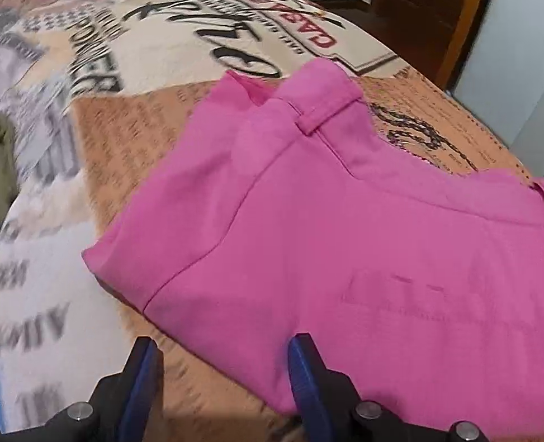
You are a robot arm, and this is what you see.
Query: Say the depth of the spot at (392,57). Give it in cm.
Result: 40.1
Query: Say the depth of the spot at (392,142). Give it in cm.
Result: 27.7
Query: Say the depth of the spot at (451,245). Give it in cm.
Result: 15.5
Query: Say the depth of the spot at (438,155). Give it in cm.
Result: 28.2
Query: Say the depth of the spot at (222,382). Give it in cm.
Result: 10.8
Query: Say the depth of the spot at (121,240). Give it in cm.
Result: 12.6
